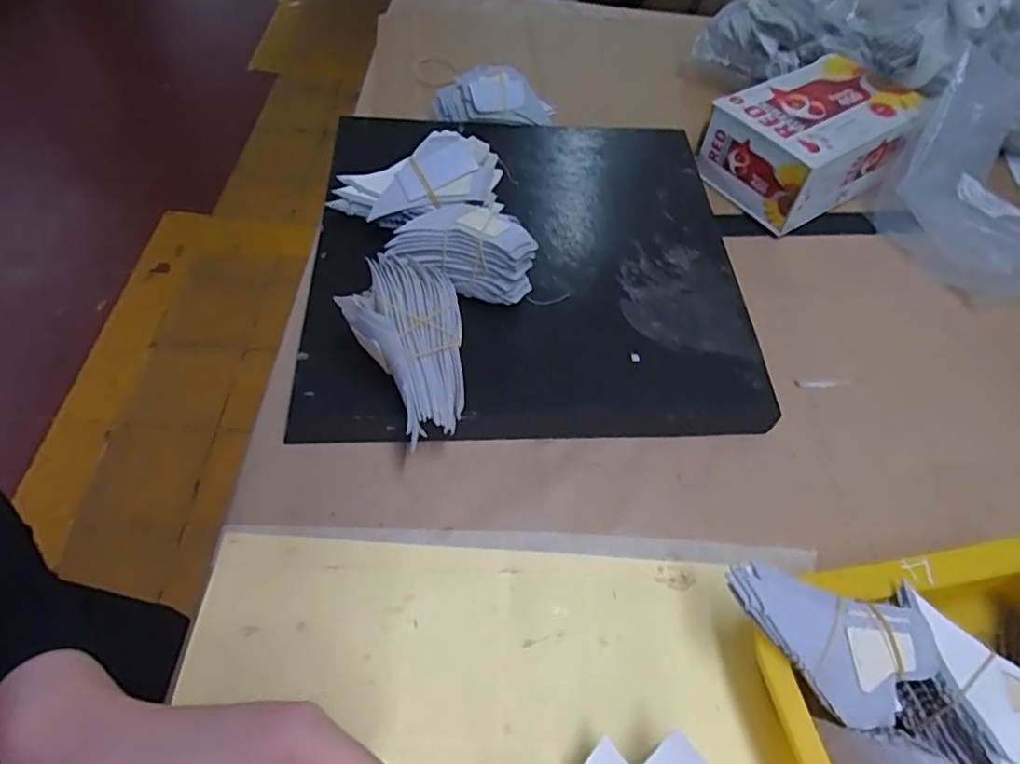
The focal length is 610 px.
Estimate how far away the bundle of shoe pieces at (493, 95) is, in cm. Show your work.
Opposite edges: (433, 104), (552, 107)
Real span ≈ 10.3 cm
Apparent span = √((552 - 433)² + (107 - 104)²) = 119 px
Depth = focal length × real span / apparent span = 610 × 10.3 / 119 = 52.8 cm
